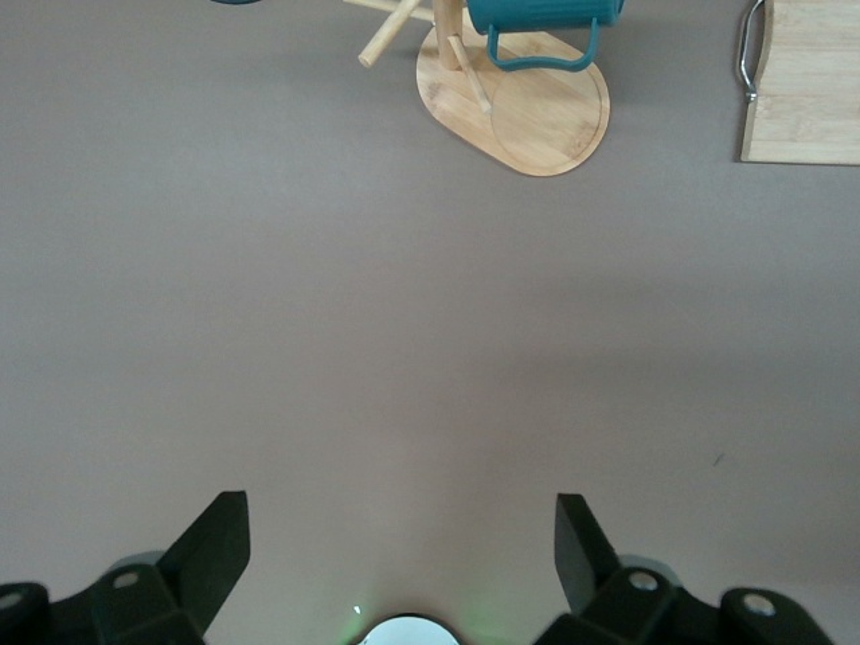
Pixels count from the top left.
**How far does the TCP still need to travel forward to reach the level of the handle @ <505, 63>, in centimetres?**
25.7 centimetres

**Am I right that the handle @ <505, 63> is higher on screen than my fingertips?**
Yes

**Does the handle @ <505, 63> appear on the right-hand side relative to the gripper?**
Yes

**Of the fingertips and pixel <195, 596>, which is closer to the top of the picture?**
The fingertips

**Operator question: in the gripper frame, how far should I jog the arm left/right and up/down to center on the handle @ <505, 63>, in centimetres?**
Right 6.5 centimetres, up 24.4 centimetres

